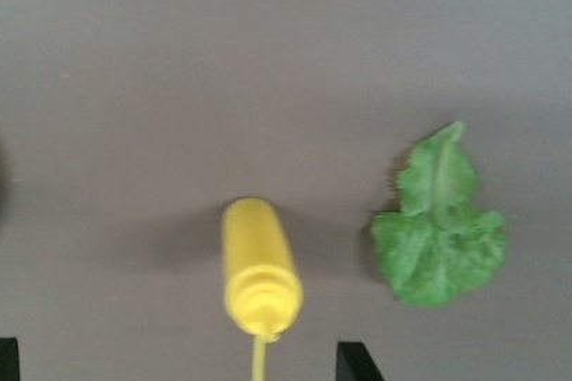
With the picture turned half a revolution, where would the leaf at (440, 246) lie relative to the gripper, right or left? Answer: Left
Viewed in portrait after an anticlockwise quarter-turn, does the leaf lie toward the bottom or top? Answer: Top
